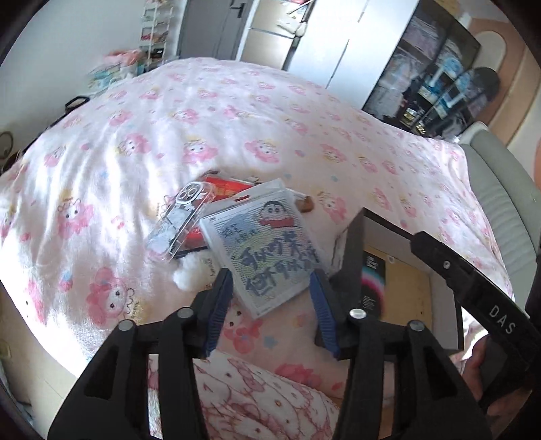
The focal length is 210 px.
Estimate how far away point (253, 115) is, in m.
0.591
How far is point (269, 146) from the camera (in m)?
0.517
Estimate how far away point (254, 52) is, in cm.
152.2
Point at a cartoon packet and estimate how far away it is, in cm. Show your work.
Pixel: (260, 237)
Opposite edges: (237, 198), (294, 295)
Size in the image = √((294 − 237)² + (295 − 198)²) = 113 px
Actual size ≈ 18.5 cm
Distance = focal length × actual size / size in the image = 210 × 18.5 / 113 = 34.4 cm
